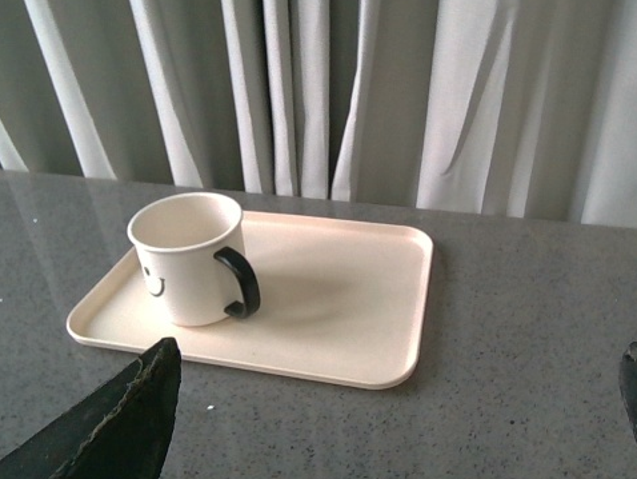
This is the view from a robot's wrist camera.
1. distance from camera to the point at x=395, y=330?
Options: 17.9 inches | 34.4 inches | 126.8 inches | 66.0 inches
17.9 inches
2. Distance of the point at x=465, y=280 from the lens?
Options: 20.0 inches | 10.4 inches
20.0 inches
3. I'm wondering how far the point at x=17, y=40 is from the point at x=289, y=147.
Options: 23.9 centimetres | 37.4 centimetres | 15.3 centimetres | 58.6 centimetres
37.4 centimetres
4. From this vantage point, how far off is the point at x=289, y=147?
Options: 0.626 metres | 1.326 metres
0.626 metres
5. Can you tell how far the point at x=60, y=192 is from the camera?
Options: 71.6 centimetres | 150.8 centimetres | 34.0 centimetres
71.6 centimetres
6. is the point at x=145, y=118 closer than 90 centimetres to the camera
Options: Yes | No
Yes
